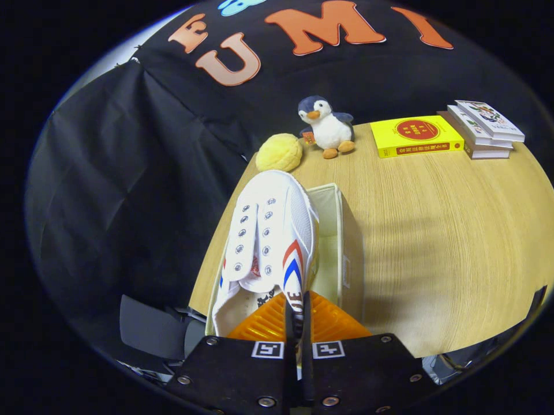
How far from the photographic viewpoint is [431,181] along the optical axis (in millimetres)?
328

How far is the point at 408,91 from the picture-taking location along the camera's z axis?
1.432ft

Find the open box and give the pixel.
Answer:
(339, 230)

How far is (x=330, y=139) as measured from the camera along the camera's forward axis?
52.4 centimetres

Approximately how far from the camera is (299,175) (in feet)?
1.965

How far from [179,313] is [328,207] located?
0.848m

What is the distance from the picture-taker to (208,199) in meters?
1.068

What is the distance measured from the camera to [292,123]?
0.838m

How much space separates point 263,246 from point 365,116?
77.2 cm

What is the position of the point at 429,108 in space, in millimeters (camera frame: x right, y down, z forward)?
(564, -455, 444)

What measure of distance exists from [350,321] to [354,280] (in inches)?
6.07

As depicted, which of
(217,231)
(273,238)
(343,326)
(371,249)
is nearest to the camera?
(343,326)

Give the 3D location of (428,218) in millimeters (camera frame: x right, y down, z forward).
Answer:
(299, 22, 289)

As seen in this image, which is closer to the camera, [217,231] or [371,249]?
[371,249]

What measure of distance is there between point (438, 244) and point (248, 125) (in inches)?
40.50

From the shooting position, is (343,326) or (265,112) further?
(265,112)

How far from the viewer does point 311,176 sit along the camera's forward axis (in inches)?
22.24

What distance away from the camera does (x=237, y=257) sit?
15.2 centimetres
